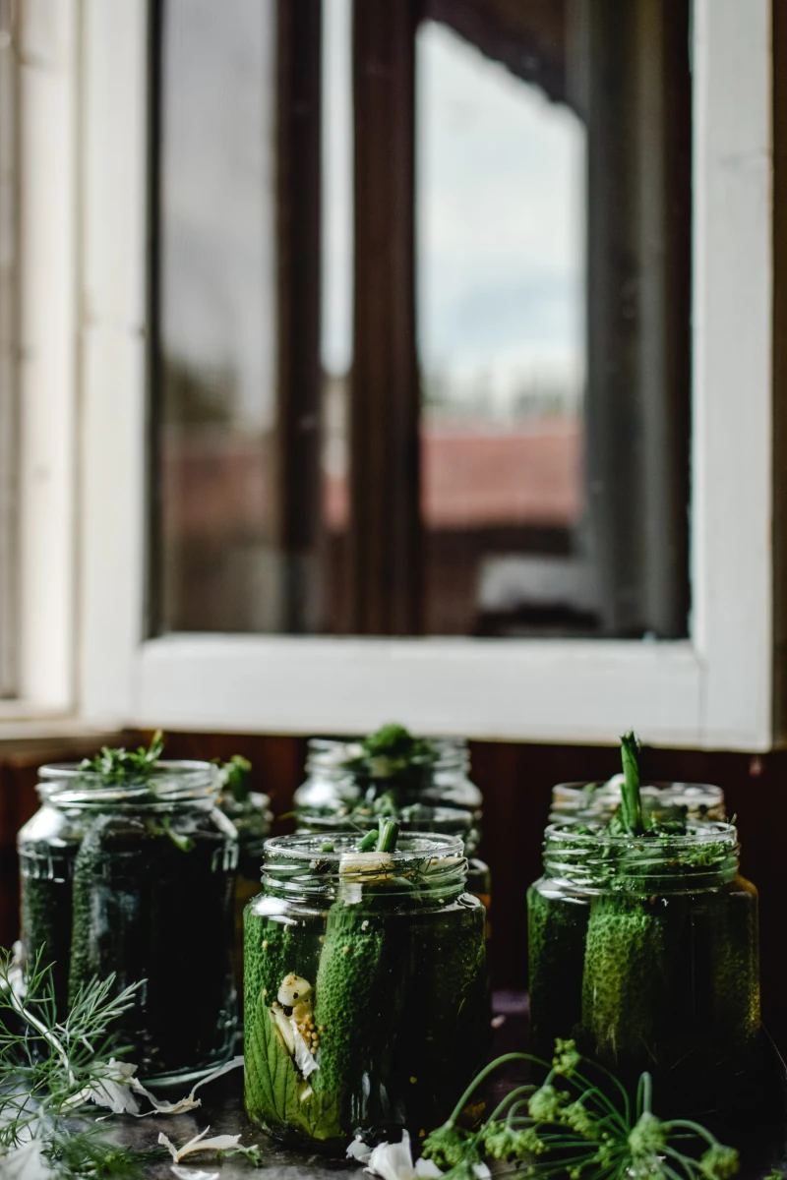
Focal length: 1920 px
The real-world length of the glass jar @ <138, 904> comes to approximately 13.1 centimetres.
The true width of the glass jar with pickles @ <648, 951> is 8.9 centimetres.
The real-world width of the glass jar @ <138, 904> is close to 9.1 centimetres.
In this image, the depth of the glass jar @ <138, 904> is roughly 77.6 centimetres.
